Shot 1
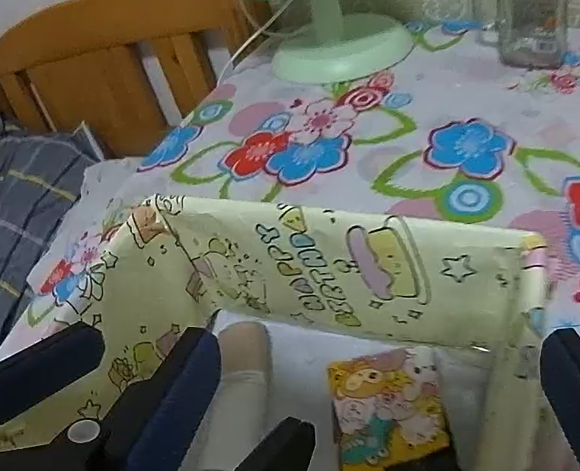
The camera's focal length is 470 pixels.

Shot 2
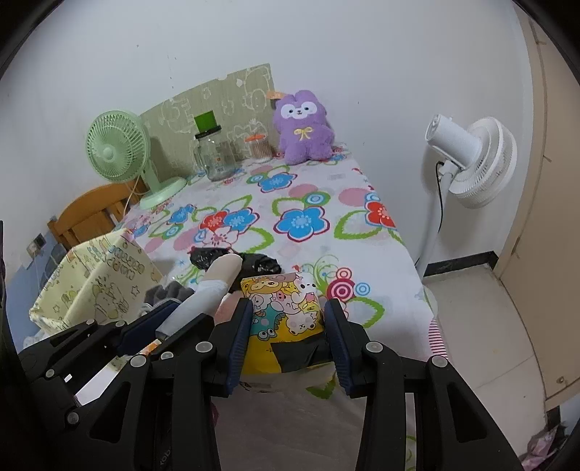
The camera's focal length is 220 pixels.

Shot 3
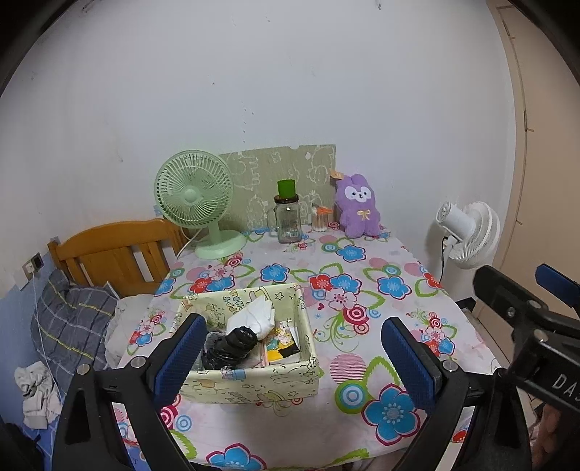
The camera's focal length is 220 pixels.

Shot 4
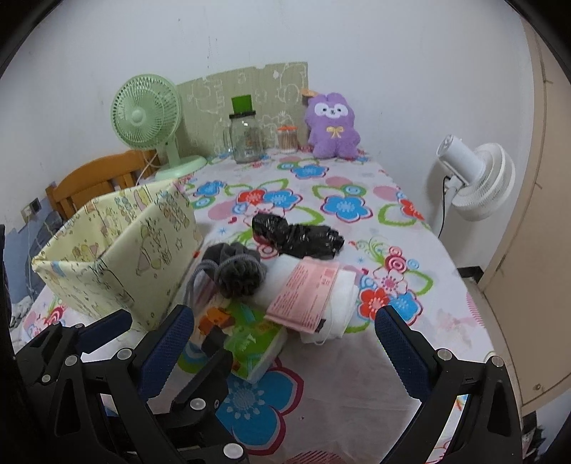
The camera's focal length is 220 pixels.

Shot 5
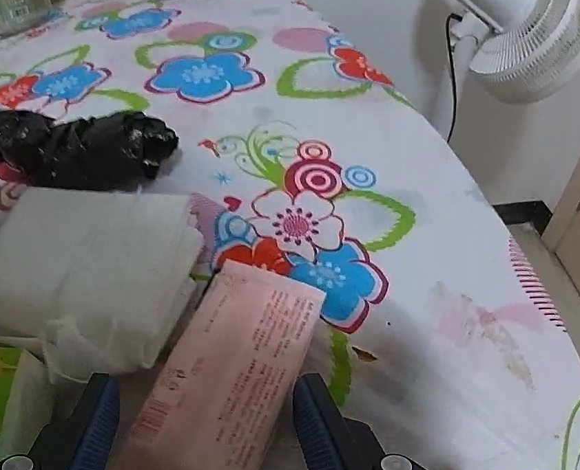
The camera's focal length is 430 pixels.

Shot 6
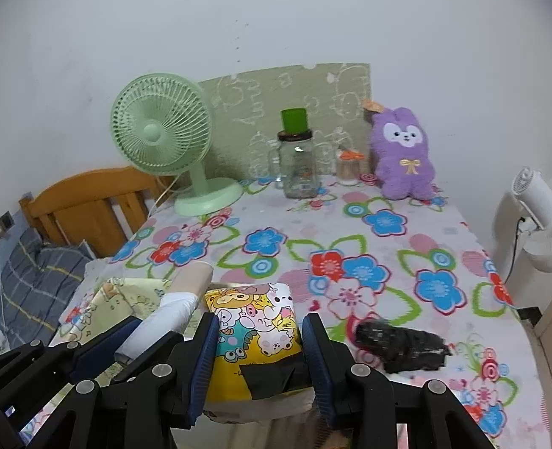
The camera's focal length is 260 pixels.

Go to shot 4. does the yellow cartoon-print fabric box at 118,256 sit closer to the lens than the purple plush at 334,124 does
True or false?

True

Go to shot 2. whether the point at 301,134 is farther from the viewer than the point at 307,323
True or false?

True

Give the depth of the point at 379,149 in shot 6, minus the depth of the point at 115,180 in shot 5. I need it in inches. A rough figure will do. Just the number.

13

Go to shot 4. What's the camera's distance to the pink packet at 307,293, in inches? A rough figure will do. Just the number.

7

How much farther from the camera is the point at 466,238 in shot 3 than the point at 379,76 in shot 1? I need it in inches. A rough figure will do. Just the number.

8

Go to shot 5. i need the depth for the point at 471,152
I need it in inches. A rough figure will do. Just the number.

38

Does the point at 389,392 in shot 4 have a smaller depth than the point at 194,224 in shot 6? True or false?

True

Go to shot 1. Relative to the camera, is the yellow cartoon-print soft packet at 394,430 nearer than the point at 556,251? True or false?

True

